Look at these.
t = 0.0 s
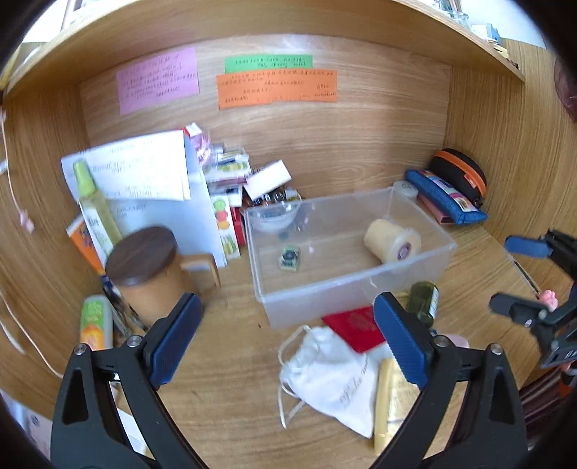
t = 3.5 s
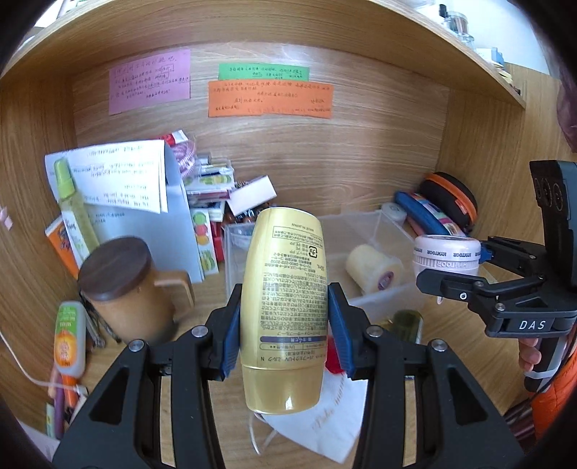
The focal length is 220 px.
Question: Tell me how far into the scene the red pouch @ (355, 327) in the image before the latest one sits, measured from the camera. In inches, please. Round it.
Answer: 8 in

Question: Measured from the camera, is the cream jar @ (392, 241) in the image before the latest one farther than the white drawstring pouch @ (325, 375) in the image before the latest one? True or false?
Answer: true

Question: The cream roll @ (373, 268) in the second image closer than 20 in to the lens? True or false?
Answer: true

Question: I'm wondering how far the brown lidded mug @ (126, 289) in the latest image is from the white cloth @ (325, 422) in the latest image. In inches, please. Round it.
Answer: 8 in

